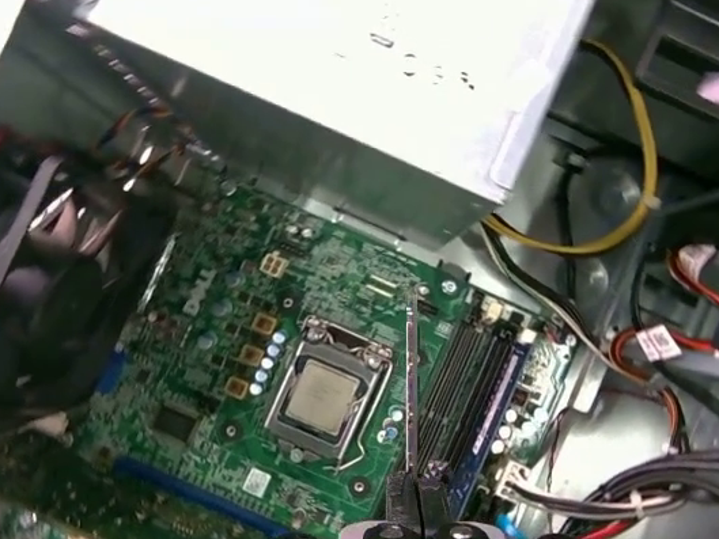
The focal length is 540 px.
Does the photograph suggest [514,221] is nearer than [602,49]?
No

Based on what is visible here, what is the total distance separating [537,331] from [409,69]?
0.601 ft

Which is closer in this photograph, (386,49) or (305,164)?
(386,49)

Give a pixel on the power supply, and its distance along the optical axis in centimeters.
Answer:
(345, 63), 15.6 centimeters

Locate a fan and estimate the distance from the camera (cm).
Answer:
(31, 293), 17.7 cm

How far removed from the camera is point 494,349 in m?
0.283

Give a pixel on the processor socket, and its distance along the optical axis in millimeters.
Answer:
(326,398), 284 millimeters

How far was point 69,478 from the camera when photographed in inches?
9.79

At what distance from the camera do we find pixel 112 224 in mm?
203

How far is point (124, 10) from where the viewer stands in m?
0.157

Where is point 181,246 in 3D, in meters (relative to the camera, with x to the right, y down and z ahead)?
(-0.096, -0.012, 0.297)

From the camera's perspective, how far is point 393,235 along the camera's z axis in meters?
0.301

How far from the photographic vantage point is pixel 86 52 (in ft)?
0.606

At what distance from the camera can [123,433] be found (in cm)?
29.0

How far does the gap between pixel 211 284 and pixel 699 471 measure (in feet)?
0.829

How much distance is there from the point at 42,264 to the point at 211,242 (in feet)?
0.394

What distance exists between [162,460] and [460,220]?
208mm

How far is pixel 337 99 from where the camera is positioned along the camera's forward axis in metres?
0.155

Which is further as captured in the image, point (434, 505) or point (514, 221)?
point (514, 221)

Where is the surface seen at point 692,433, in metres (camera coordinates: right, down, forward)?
(0.159, 0.079, 0.246)
